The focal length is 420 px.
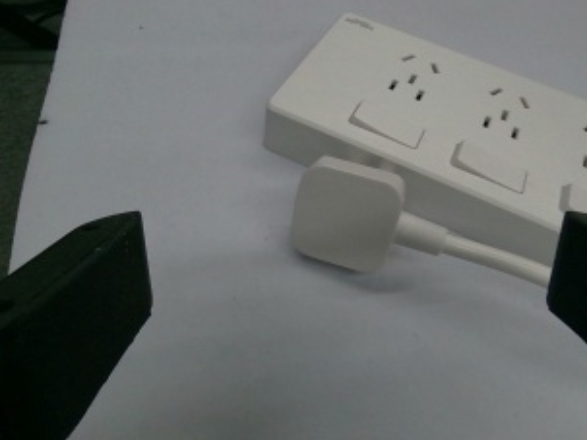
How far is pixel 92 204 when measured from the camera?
17.4 cm

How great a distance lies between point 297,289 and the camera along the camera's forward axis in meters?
0.158

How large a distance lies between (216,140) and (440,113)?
0.102 meters

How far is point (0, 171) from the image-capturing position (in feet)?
3.319

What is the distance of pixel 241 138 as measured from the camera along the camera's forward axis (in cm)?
20.0

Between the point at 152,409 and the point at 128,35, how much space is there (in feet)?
0.647

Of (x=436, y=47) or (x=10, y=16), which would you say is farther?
(x=10, y=16)

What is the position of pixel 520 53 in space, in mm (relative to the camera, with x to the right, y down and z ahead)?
(143, -105, 255)

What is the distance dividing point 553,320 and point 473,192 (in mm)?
59

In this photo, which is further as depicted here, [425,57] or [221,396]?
[425,57]

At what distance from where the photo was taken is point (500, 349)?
0.486 feet

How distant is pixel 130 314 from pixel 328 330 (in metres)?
0.081

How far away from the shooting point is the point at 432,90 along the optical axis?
0.621 ft

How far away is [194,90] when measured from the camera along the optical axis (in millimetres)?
216

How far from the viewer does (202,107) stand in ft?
0.688

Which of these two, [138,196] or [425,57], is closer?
[138,196]

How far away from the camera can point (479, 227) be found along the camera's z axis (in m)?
0.167

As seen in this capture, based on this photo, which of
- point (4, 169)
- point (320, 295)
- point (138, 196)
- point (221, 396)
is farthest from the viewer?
point (4, 169)

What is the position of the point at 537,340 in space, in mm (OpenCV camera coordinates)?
(92, 45, 151)

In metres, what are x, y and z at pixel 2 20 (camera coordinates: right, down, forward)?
(-0.804, -0.554, 1.221)

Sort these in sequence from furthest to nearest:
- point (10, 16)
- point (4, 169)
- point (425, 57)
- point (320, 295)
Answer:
point (10, 16)
point (4, 169)
point (425, 57)
point (320, 295)

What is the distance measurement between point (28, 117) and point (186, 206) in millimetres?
1154

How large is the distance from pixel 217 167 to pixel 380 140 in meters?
0.072
